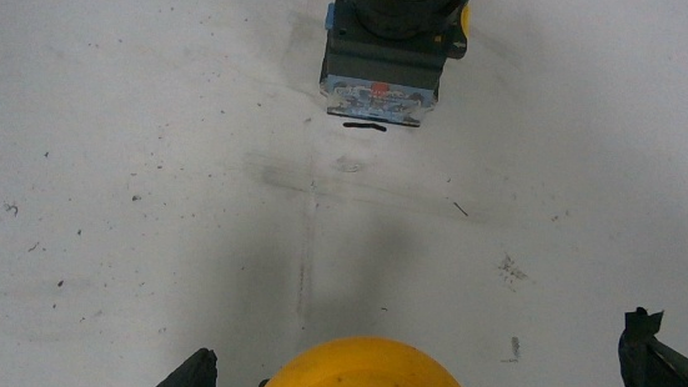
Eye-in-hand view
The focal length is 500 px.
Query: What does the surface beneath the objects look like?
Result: It is a pale, off-white surface with dark specks, smudges and scuff marks.
Query: The spot @ 396,19 — how far ahead of the fingertips along the approach axis in millimeters? Roughly is fine.
Result: 58 millimeters.
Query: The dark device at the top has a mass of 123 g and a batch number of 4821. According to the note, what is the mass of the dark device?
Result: The dark device has a mass of 123 g.
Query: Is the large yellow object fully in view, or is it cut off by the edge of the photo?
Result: It is cut off by the bottom edge of the photo.
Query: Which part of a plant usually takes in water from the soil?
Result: The roots usually take in water from the soil.
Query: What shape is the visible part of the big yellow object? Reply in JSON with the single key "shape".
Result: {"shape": "rounded dome"}
Query: Give the vertical distance between the gripper's pointing direction and the spot @ 396,19 in the hand-mounted camera view. (in millimeters) Roughly is fine.
Result: Up by 55 millimeters.
